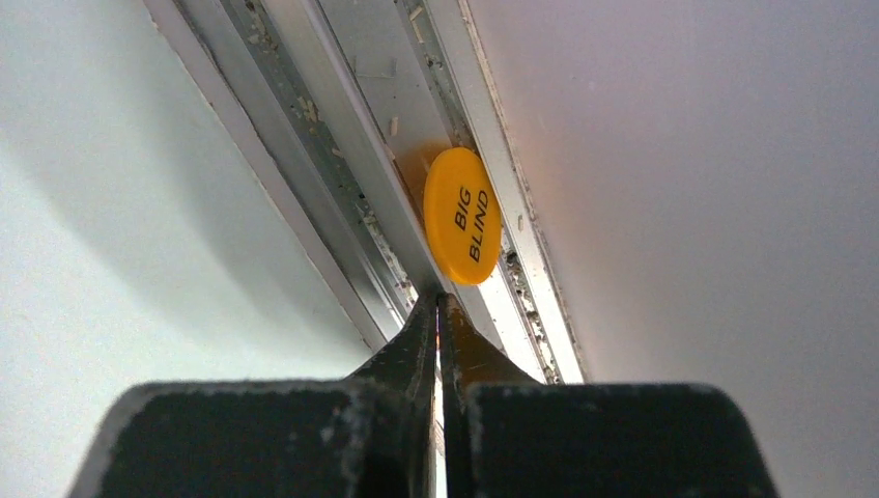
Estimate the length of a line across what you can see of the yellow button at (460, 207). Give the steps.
Real size ≈ 4.7 cm
Edges: (451, 149), (473, 284)
Apparent size = √((473 − 451)² + (284 − 149)²) = 137 px
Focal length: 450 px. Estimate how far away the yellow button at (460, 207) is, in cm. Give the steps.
Distance from the camera = focal length × real size ÷ apparent size = 450 × 4.7 ÷ 137 = 15.4 cm
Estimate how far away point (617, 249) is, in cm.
17.9
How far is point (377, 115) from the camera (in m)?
0.15
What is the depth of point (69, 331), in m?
0.11
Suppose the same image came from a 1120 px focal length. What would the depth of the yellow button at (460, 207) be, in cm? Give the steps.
Distance from the camera = focal length × real size ÷ apparent size = 1120 × 4.7 ÷ 137 = 38.4 cm
